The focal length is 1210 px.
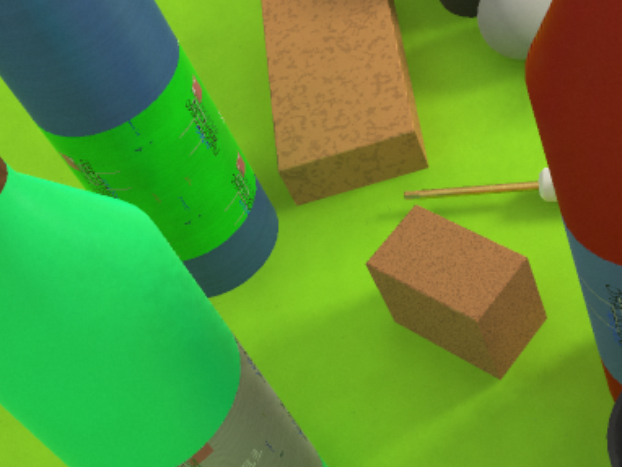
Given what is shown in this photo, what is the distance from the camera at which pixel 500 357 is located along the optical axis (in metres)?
0.635

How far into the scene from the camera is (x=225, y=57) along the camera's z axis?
34.59 inches

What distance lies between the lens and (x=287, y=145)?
0.753 meters

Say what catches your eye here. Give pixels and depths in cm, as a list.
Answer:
- box [458, 290]: 61.6 cm
- bottle [127, 375]: 44.8 cm

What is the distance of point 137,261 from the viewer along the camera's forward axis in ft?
1.465

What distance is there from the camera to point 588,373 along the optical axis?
0.631m

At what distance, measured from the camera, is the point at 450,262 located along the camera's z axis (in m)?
0.628

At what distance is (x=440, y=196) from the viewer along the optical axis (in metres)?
0.721
